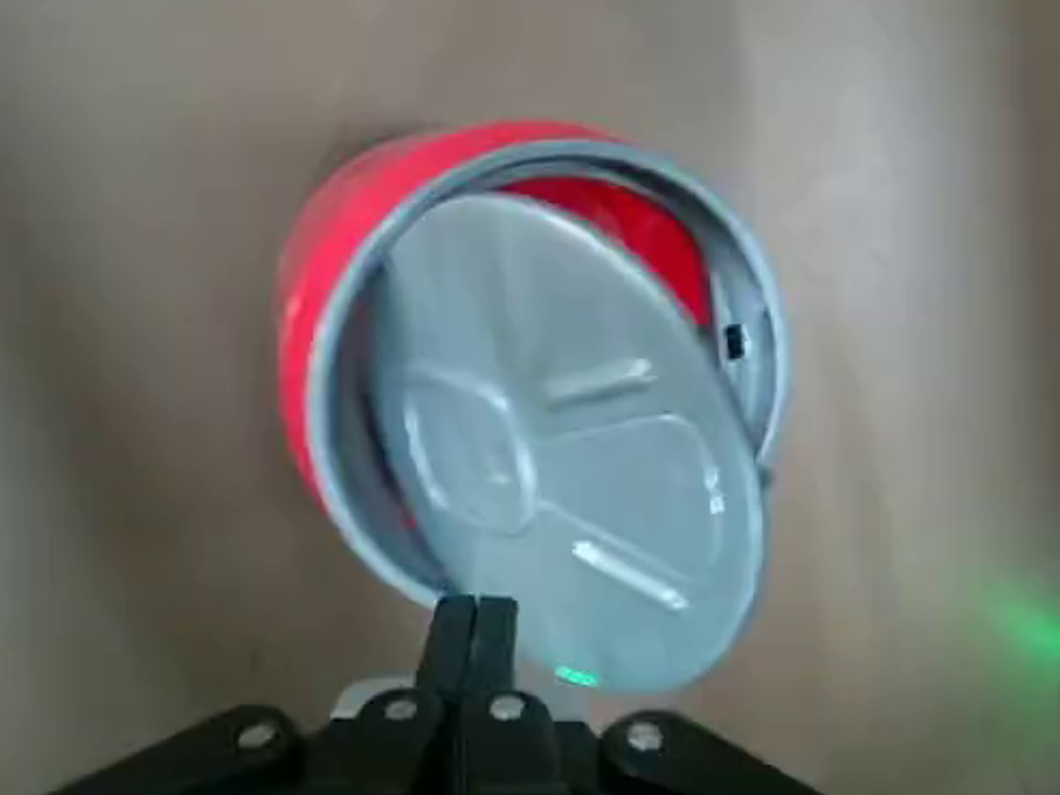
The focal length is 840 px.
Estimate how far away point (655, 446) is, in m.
0.257
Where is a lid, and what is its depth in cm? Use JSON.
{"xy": [571, 450], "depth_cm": 26.8}
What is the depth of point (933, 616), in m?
0.620
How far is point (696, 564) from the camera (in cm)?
25.1
